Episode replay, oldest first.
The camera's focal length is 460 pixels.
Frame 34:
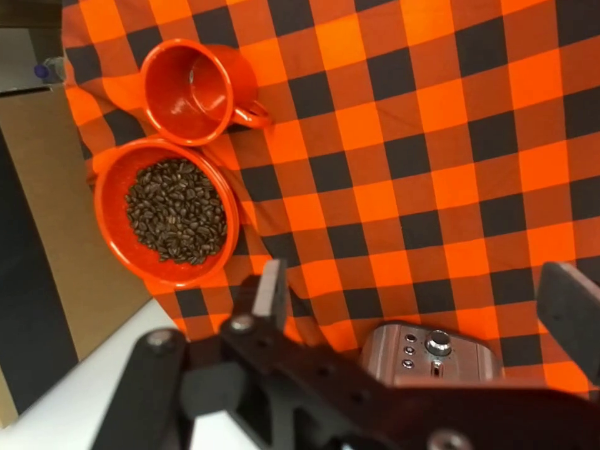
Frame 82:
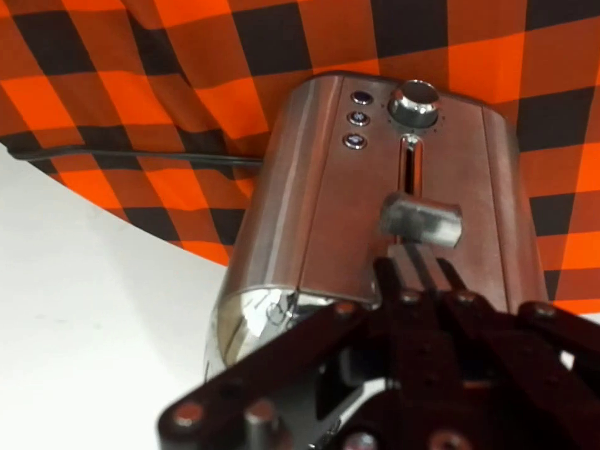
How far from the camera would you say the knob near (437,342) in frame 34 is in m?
Approx. 0.457 m.
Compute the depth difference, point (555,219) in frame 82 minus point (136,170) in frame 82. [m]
Approx. -0.052 m.
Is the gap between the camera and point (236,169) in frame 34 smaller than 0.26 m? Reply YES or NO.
NO.
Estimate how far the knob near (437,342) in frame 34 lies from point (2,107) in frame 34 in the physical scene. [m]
Approx. 0.799 m.
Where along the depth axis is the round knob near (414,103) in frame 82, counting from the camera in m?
Approx. 0.225 m.
